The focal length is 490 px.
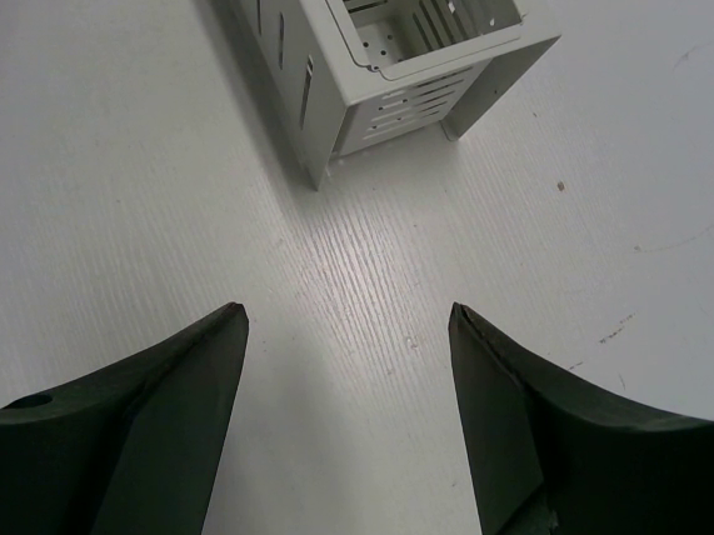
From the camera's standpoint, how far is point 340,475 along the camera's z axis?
0.300 meters

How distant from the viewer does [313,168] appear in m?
0.300

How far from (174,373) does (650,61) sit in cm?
42.4

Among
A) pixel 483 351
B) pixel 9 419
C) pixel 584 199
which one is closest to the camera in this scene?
pixel 9 419

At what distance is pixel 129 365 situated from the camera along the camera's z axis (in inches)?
3.82

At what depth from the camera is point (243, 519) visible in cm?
28.9

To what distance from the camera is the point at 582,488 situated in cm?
6.1

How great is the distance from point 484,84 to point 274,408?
0.227 m

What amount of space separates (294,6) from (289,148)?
12.0 centimetres

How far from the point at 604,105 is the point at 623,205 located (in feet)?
0.254

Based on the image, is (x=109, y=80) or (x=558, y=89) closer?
(x=109, y=80)

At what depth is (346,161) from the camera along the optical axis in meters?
0.324

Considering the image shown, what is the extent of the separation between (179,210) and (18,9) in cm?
15.9

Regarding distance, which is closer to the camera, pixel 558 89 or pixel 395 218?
pixel 395 218

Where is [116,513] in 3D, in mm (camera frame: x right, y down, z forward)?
(-37, 38, 77)

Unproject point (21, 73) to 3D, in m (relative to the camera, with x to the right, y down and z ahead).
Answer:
(-0.204, -0.118, 0.298)

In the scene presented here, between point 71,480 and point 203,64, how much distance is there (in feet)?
1.000

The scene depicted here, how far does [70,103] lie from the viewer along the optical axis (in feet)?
0.987

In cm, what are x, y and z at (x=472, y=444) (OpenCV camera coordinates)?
(2.9, 4.5, 12.4)

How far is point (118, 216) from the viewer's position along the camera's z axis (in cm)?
29.8

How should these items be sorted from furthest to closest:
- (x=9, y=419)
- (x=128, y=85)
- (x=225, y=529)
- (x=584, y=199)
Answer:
(x=584, y=199), (x=128, y=85), (x=225, y=529), (x=9, y=419)

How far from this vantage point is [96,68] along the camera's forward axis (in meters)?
0.306

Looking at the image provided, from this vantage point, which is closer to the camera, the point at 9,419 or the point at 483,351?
the point at 9,419
